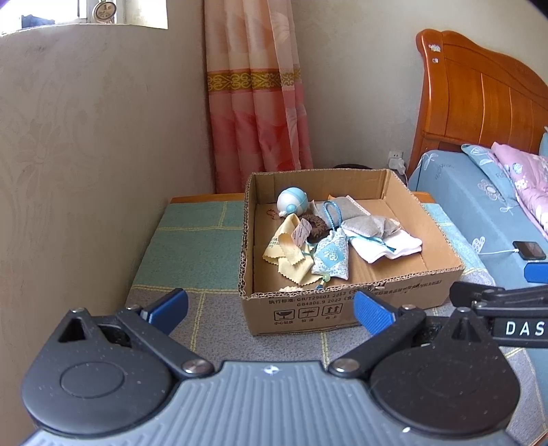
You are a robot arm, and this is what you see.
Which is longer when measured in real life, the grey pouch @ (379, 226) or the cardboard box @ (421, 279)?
the cardboard box
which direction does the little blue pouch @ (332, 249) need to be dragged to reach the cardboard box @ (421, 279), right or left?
right
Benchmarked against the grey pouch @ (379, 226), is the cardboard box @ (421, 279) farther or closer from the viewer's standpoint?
closer
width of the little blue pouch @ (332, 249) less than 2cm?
no
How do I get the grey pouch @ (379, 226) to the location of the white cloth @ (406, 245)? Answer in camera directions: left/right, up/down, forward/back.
right: 3.5cm, down: 2.5cm and back: 1.6cm
